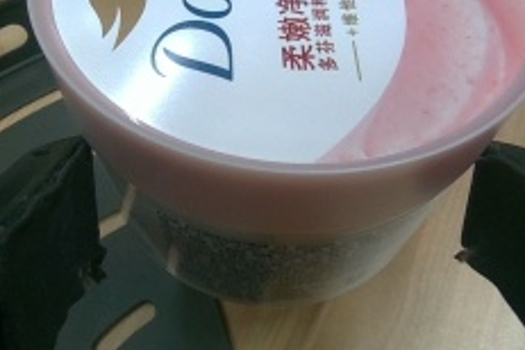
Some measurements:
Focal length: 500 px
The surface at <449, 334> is 0 cm above the table.
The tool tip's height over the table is 8 cm.
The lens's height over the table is 18 cm.
